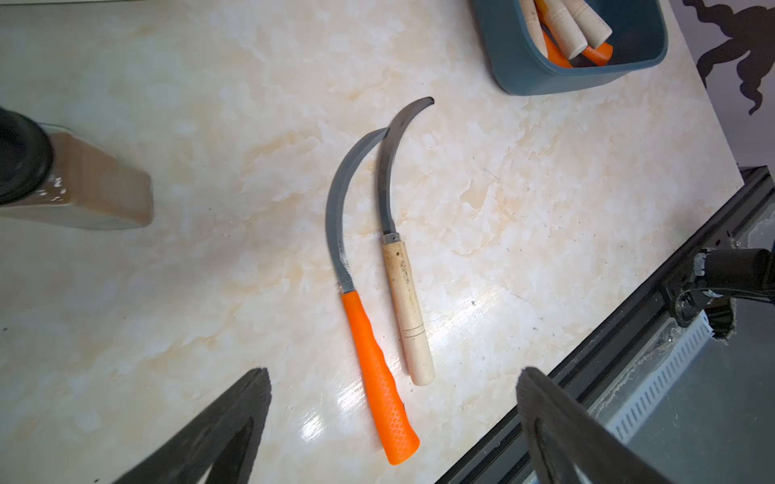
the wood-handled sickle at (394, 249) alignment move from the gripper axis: Right by 0.4 centimetres; down by 4.1 centimetres.
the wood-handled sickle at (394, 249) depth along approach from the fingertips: 15.8 centimetres.
